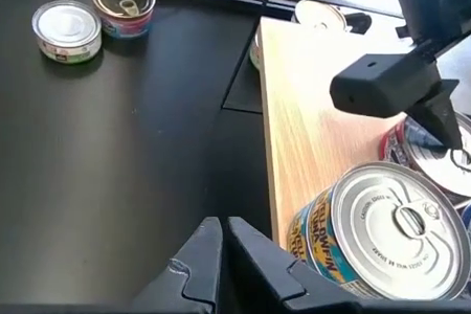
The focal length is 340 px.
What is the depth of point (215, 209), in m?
0.404
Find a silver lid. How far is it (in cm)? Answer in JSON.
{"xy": [463, 170], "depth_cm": 26.3}
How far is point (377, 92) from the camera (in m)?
0.224
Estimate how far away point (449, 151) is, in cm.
27.1
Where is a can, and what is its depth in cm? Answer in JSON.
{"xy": [65, 21], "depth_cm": 45.8}
